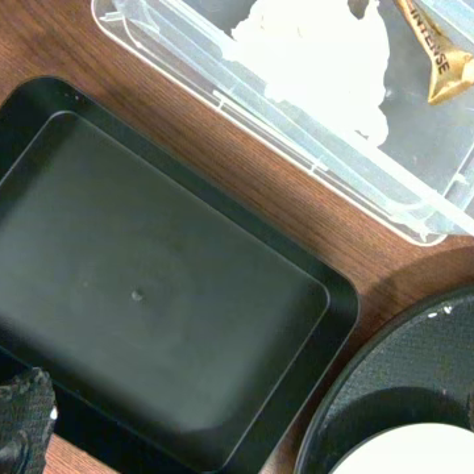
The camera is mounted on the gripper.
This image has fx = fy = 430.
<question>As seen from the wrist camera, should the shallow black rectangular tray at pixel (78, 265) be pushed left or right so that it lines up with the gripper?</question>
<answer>Right</answer>
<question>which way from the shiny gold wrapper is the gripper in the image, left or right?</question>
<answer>Left</answer>
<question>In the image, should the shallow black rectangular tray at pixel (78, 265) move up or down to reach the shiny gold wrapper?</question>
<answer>Up</answer>
